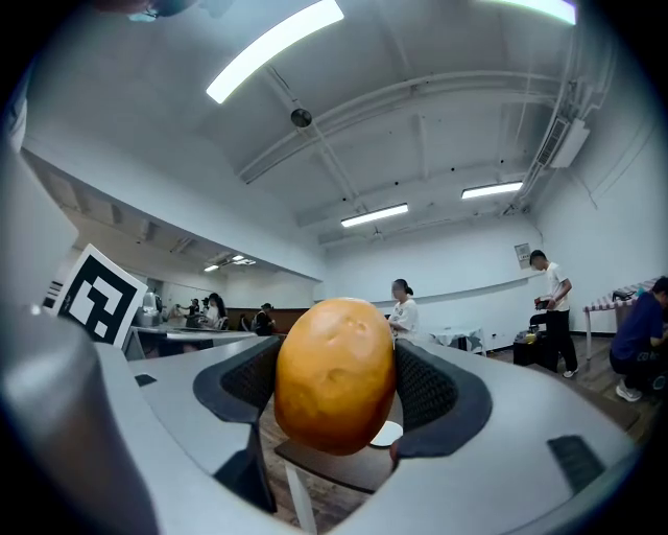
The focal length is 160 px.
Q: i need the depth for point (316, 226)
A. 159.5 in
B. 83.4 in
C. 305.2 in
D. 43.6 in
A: A
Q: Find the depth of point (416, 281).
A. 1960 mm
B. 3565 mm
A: B
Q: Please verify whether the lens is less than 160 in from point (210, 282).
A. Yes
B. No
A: B
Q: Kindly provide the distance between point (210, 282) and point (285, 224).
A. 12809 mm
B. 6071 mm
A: B
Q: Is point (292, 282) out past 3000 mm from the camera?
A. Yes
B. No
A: A
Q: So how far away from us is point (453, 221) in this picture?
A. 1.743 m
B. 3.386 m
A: B
